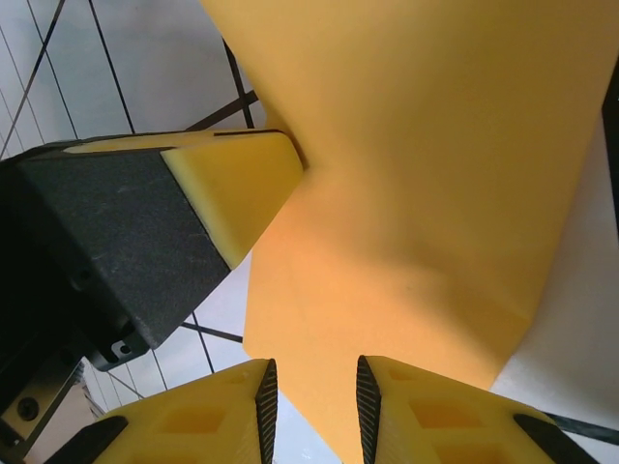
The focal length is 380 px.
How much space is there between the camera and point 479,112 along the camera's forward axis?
0.265 ft

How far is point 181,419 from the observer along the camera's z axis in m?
0.067

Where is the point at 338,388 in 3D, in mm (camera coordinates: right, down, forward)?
(11, 58, 145)

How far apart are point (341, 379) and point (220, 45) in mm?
128

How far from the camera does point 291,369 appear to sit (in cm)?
16.4

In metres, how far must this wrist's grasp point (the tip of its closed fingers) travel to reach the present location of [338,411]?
0.067

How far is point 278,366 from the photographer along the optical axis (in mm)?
172

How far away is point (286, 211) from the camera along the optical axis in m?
0.134

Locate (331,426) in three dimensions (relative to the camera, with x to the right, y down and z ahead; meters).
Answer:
(0.009, 0.079, 0.157)

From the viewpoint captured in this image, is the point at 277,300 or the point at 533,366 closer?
the point at 533,366

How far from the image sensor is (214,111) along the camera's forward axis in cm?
14.7

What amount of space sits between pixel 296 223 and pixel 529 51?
0.272 ft

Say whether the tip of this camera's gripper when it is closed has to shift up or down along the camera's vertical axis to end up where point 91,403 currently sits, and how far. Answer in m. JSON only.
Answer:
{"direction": "down", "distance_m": 0.257}

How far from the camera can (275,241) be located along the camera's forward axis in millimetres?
145

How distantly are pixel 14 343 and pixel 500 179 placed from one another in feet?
0.393

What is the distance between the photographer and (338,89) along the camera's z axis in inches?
4.09

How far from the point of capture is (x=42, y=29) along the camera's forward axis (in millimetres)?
255

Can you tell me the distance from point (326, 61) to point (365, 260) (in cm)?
5.8

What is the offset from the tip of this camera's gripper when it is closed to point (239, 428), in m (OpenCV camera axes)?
(-0.013, -0.004, -0.032)

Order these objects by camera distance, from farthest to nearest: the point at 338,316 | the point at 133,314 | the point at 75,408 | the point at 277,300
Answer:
the point at 75,408 → the point at 277,300 → the point at 338,316 → the point at 133,314

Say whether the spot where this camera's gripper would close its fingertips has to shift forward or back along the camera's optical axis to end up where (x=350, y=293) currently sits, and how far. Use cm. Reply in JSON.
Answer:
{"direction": "forward", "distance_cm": 3.2}

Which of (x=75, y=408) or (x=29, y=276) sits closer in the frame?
(x=29, y=276)

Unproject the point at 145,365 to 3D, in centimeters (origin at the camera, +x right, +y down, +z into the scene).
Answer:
(-14.2, 11.3, 33.1)

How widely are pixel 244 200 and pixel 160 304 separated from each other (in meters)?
0.036

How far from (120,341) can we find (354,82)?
0.100 m

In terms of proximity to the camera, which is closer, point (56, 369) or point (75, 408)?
point (56, 369)

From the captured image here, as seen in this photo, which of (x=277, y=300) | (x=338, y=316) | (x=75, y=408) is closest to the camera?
(x=338, y=316)
